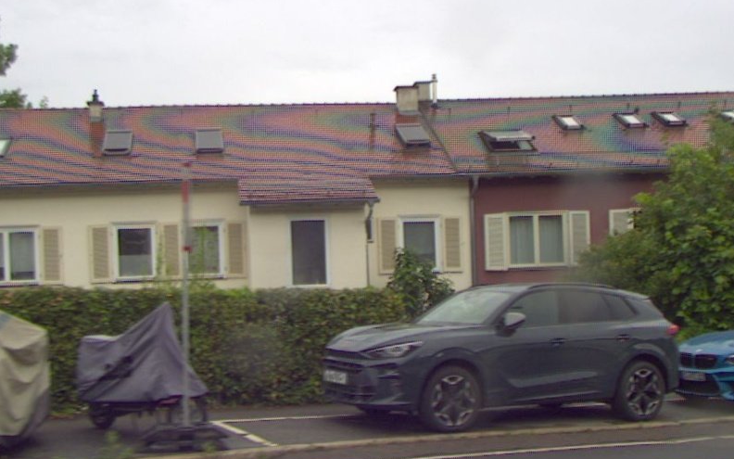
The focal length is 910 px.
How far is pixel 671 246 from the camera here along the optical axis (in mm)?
17301

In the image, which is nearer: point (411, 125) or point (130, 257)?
point (130, 257)

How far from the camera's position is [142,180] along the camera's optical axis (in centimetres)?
2280

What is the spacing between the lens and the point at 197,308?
1177 cm

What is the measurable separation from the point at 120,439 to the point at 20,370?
1.23 meters

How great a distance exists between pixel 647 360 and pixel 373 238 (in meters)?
13.4

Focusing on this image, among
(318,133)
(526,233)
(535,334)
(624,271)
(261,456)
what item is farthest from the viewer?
(318,133)

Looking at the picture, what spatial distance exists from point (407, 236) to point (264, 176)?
4230 millimetres

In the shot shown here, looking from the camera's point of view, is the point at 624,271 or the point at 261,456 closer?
the point at 261,456

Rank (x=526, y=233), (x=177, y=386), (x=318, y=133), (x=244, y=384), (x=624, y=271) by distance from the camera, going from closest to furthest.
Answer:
(x=177, y=386), (x=244, y=384), (x=624, y=271), (x=526, y=233), (x=318, y=133)

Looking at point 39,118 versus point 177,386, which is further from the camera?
point 39,118

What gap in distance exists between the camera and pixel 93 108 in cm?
2689

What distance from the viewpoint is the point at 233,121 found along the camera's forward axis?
27.0 meters

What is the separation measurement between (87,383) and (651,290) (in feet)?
37.1

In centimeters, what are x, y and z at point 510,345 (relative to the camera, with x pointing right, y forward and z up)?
(156, 1015, -123)

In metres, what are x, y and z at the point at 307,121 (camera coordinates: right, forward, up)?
(-1.81, 27.38, 3.07)

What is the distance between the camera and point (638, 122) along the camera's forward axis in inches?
1093

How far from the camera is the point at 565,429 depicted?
1017 cm

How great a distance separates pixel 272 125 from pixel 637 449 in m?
19.2

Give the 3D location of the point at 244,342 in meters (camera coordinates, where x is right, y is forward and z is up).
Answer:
(-1.64, 12.02, -1.44)

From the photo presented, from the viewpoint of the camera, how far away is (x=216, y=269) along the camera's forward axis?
23569mm

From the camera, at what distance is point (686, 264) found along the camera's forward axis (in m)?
16.8

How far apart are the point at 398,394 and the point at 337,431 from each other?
737 mm
